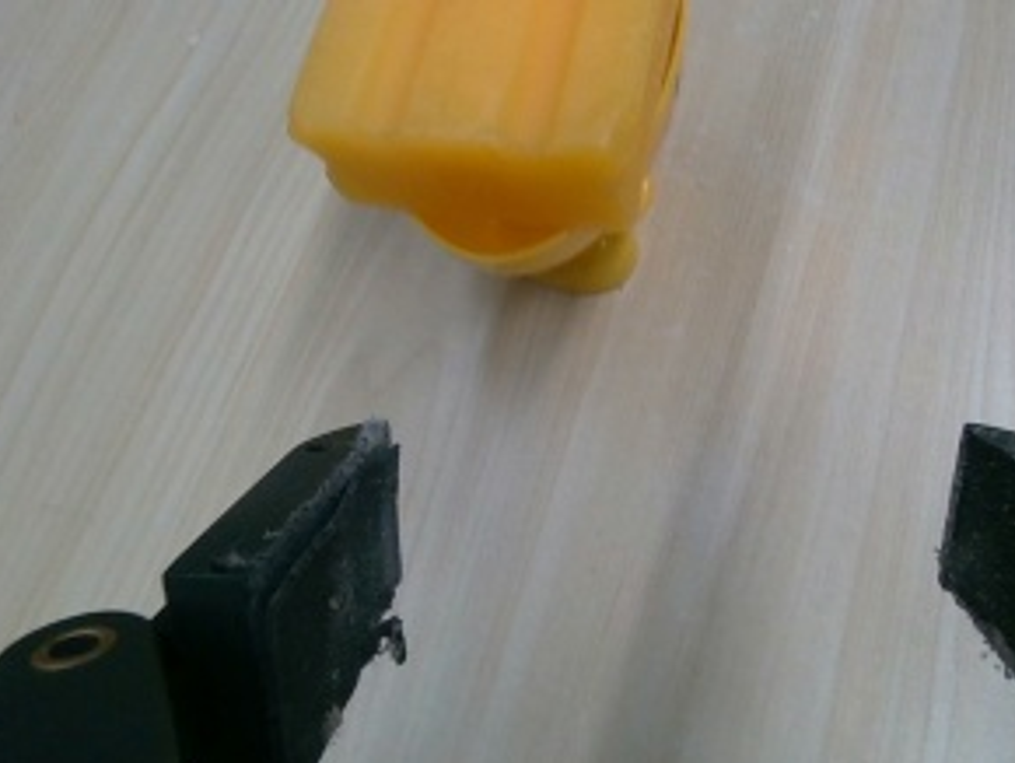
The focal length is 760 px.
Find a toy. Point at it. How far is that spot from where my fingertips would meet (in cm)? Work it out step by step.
Where the fingertips would meet: pixel (670, 470), depth ~ 11.4 cm
Toy: pixel (495, 110), depth ~ 14.5 cm
Ahead = object depth - fingertip depth = 14.5 - 11.4 = 3.1 cm
Right of the fingertips ~ -3.1 cm
Down from the fingertips ~ -6.7 cm
Total distance = sqrt(ahead**2 + right**2 + down**2) = sqrt(3.1**2 + (-3.1)**2 + (-6.7)**2) = 8.0 cm
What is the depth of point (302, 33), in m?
0.272
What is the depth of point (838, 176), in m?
0.228
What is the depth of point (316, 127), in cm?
15.1
